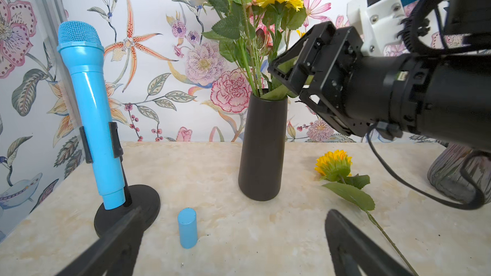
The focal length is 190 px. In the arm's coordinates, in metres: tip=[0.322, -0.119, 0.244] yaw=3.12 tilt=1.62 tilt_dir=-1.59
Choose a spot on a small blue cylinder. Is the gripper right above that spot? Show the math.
Small blue cylinder: at (187, 227)
Spot straight below the gripper: below the image
Error right in the image ≈ -0.066 m
Error up in the image ≈ 0.134 m
Image right, in the arm's axes = (cos(yaw), sin(yaw)) = (cos(3.12), sin(3.12)) = (-1.000, 0.022)
Image up, in the arm's axes = (-sin(yaw), cos(yaw)) = (-0.022, -1.000)
Move = error right × image right + error up × image up = -0.066 × (-1.000, 0.022) + 0.134 × (-0.022, -1.000) = (0.063, -0.135) m
Goal = tip + move = (0.322, -0.119) + (0.063, -0.135) = (0.385, -0.254) m
Length of the move = √(0.063² + (-0.135)²) = 0.149 m
Lined up (within 0.02 m)? 0.149 ≥ 0.02, so no
